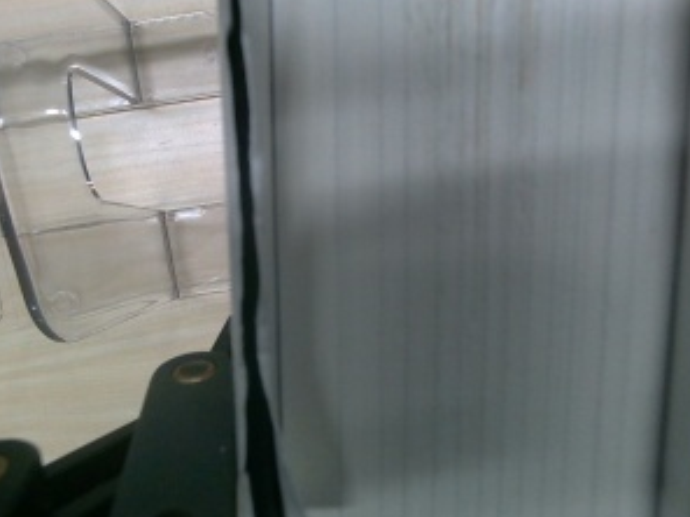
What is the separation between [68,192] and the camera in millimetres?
260

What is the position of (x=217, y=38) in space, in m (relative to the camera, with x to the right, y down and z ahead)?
(-0.064, -0.111, 0.256)

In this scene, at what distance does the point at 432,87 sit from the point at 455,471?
4.5 centimetres

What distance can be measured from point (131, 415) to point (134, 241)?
9.3 centimetres

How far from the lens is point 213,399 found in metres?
0.073

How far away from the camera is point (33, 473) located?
61 millimetres

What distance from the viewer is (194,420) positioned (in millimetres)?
68

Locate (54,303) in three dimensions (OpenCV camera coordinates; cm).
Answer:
(-15.1, 2.4, 26.5)

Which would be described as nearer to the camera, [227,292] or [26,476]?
[26,476]

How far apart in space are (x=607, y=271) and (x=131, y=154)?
25.2 centimetres

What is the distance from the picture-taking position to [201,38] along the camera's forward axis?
0.839 ft

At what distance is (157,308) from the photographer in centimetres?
26.7

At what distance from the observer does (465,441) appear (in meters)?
0.060

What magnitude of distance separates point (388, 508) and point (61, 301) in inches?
10.00

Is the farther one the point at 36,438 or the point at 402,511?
the point at 36,438

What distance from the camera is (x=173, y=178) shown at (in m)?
0.262

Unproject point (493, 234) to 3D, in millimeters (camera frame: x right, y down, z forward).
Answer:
(17, -3, 56)

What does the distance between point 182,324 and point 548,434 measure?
23.6 centimetres

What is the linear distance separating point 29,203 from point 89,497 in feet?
0.786

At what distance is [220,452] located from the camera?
6.3 cm

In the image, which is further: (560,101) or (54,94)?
(54,94)
